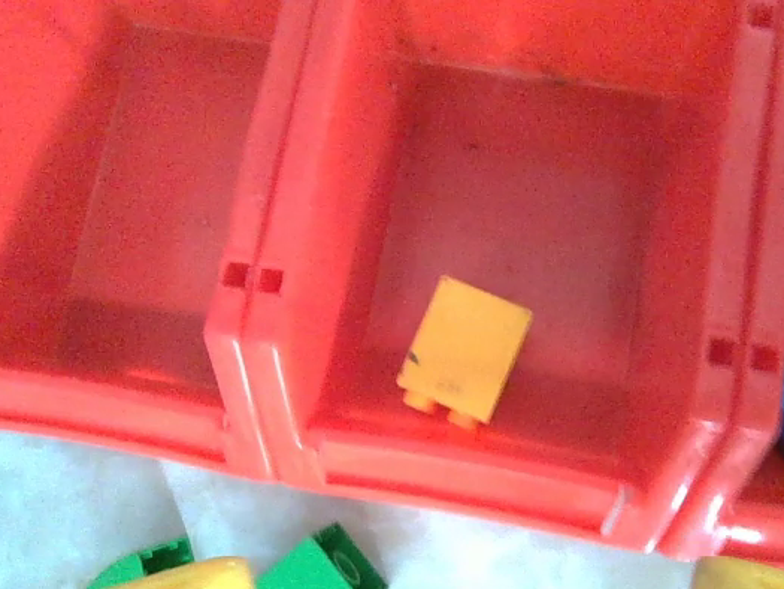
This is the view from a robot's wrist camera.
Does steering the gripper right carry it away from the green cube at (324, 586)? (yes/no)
yes
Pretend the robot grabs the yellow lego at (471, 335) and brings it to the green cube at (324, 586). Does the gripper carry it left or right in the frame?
left
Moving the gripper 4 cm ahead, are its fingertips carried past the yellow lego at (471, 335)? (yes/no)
no
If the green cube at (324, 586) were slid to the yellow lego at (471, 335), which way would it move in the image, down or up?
up
